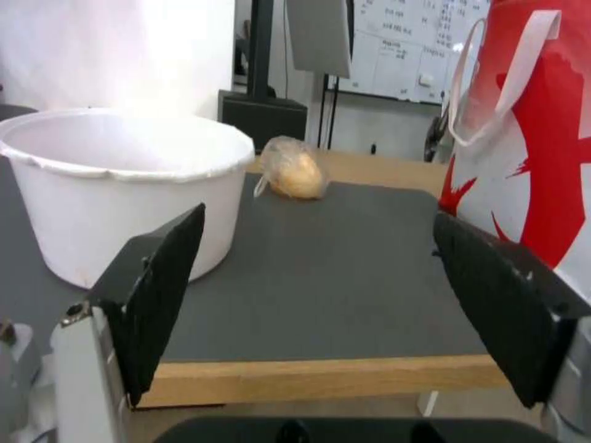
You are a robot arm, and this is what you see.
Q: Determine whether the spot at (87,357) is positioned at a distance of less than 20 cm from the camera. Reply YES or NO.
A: YES
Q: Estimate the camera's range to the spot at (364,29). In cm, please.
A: 278.3 cm
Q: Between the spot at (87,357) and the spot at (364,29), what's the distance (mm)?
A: 3119 mm
